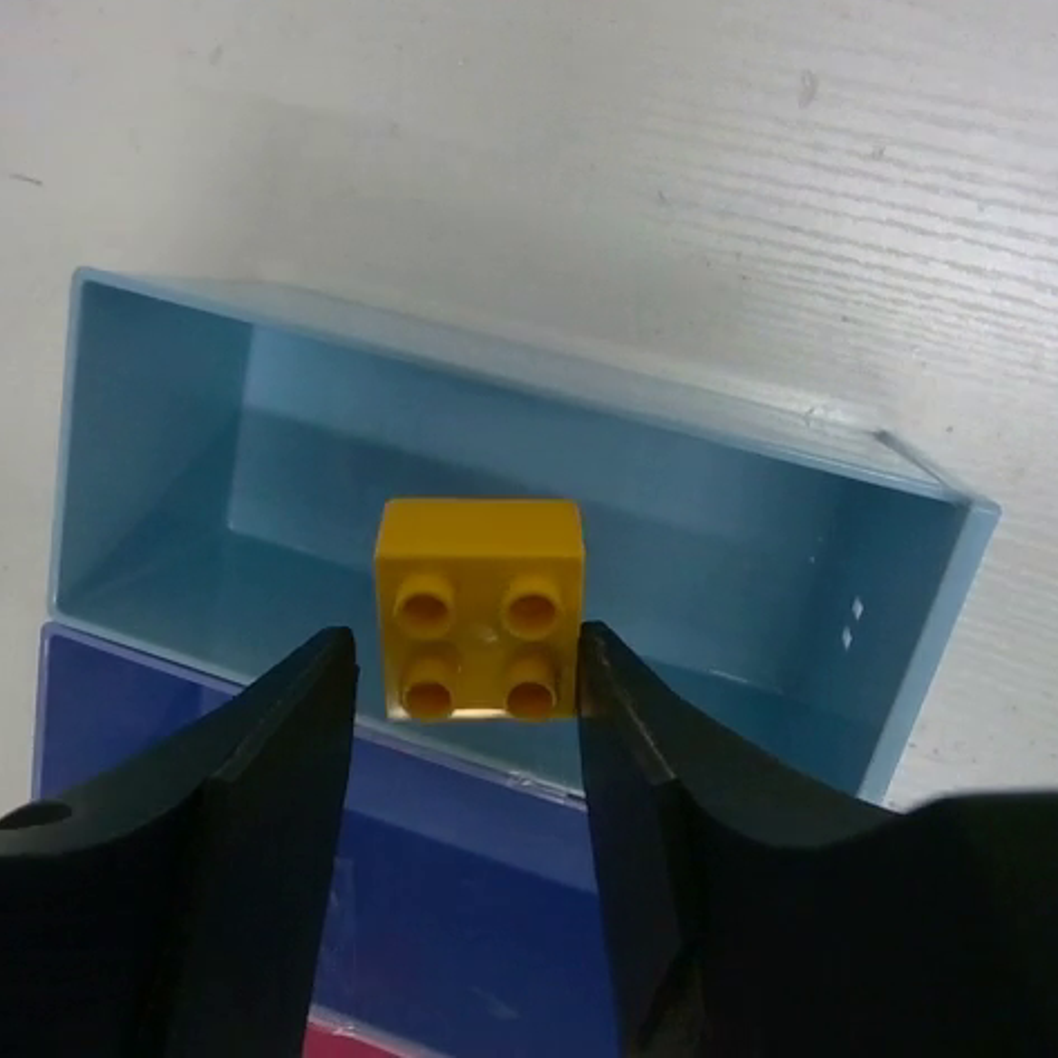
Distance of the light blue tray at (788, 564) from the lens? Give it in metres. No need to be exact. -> around 0.21 metres
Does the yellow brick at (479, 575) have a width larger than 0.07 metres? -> nope
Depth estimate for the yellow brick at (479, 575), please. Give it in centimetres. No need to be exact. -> around 14 centimetres
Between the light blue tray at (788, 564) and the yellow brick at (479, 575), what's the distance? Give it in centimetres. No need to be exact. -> around 11 centimetres
